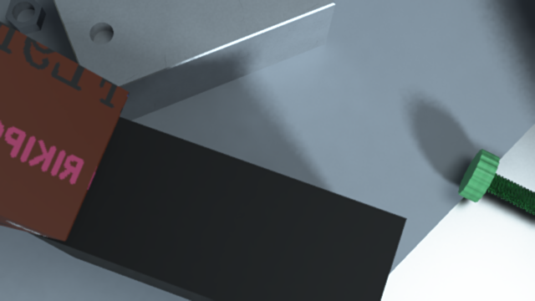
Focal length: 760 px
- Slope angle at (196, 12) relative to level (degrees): 0
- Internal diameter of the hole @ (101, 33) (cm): 0.8
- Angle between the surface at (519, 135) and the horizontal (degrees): 3
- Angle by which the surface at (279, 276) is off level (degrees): 0
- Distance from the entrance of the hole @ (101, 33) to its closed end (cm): 0.7
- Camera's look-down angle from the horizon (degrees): 75
